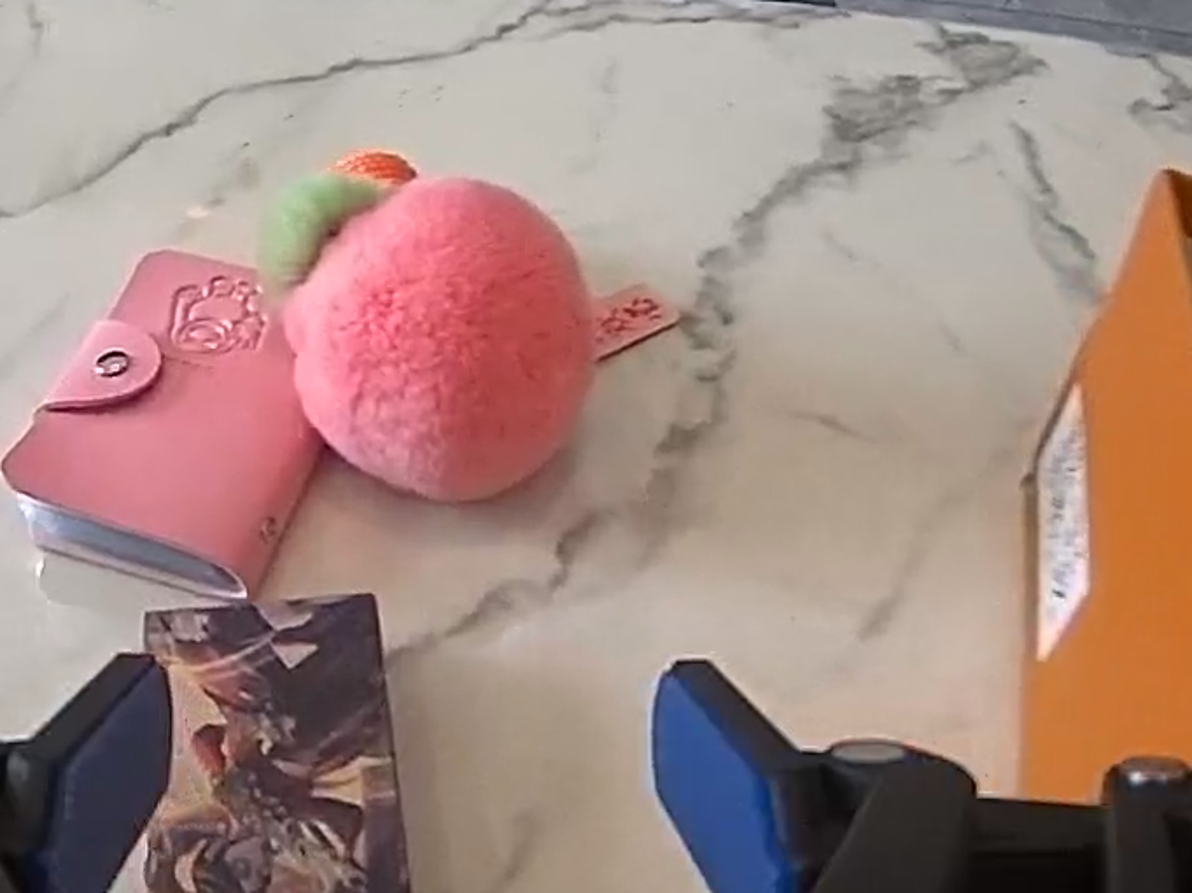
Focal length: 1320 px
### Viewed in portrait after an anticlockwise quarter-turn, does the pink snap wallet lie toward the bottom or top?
bottom

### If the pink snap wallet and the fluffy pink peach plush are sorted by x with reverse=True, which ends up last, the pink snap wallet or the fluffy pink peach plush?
the pink snap wallet

